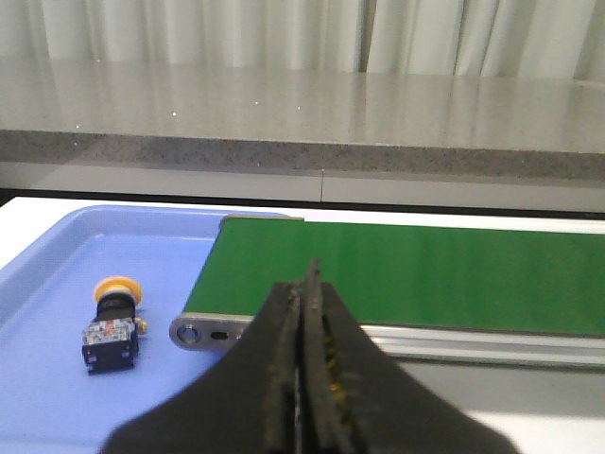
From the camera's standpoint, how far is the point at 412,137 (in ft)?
2.04

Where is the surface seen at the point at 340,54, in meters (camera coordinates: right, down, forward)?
(0.092, -0.371, 1.140)

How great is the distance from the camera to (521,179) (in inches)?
23.78

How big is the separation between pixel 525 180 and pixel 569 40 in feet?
2.34

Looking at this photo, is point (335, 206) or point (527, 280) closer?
point (527, 280)

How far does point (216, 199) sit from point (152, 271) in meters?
0.19

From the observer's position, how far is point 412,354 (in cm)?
31.0

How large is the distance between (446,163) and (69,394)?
47.9 centimetres

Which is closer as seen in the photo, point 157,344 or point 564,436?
point 564,436

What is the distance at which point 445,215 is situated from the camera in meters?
0.63

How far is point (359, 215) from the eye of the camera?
62.3cm

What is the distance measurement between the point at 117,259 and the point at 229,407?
0.47 metres

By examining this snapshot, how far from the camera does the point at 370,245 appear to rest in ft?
1.33

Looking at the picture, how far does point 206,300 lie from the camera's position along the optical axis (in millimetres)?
325

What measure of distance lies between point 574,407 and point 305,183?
15.33 inches

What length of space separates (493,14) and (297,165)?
0.77m

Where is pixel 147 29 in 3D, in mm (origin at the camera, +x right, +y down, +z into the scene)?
(-380, -431, 1143)

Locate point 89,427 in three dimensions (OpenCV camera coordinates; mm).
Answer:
(-140, 145, 306)

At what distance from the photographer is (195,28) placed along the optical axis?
44.34 inches

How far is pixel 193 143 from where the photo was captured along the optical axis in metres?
0.60

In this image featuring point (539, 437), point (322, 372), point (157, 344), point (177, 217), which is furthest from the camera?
point (177, 217)

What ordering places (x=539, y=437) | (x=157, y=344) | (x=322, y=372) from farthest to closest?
(x=157, y=344) > (x=539, y=437) > (x=322, y=372)

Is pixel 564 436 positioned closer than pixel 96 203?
Yes
